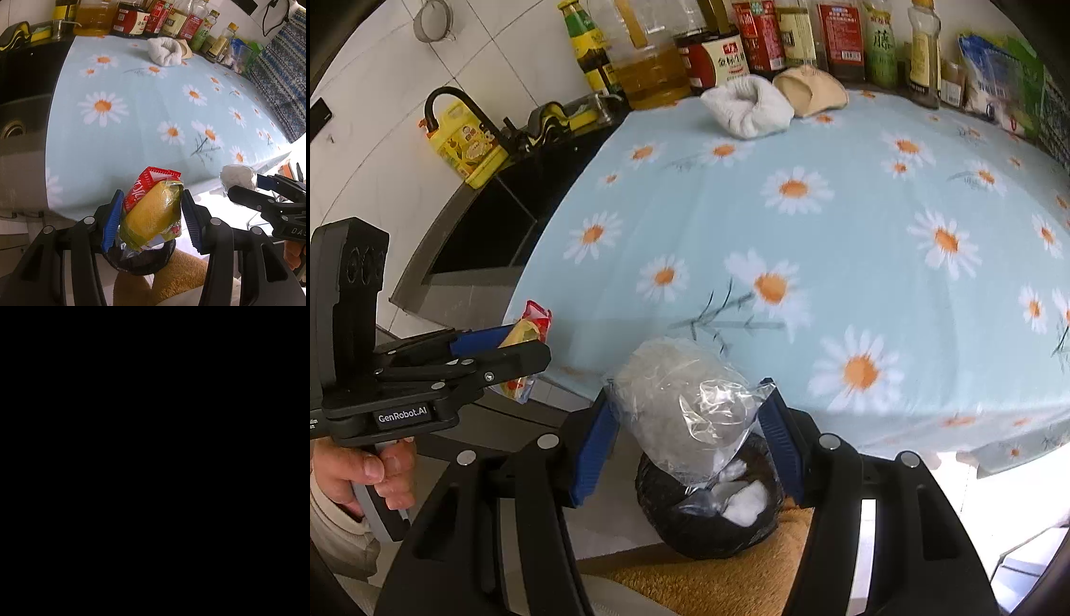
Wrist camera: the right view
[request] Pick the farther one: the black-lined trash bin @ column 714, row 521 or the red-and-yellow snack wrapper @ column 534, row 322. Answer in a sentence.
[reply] From the camera's viewpoint, the farther of the black-lined trash bin @ column 714, row 521 and the red-and-yellow snack wrapper @ column 534, row 322 is the black-lined trash bin.
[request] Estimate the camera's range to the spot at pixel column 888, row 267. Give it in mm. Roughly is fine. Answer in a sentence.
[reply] The distance between the lens and the spot at pixel column 888, row 267 is 158 mm.
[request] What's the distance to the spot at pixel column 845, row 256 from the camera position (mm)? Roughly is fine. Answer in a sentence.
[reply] The spot at pixel column 845, row 256 sits 171 mm from the camera.
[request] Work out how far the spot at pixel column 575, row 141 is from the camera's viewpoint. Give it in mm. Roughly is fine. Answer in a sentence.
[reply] The spot at pixel column 575, row 141 appears at a camera distance of 448 mm.
